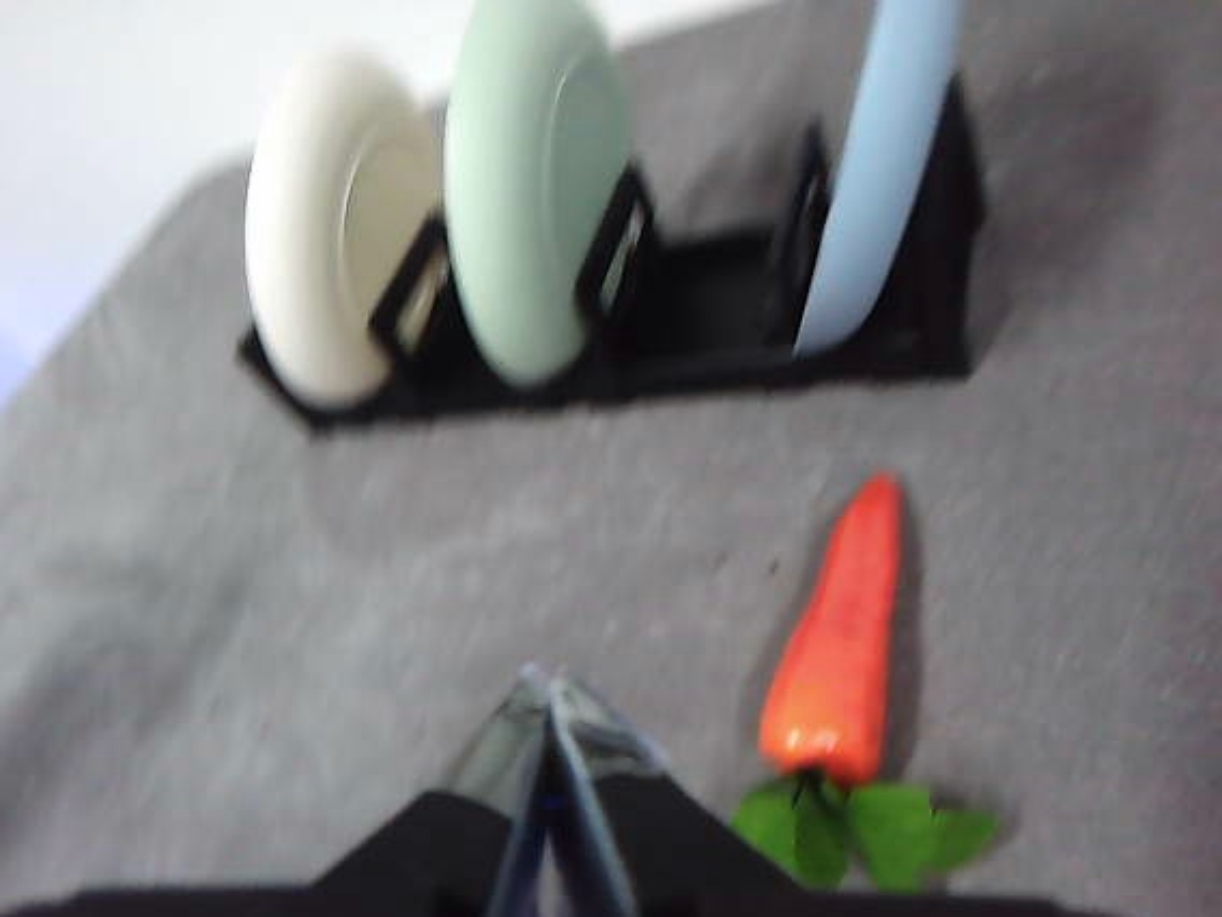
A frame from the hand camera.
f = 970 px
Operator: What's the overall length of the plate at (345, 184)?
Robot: 16.9 centimeters or so.
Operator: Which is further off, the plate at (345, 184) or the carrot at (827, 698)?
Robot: The plate is more distant.
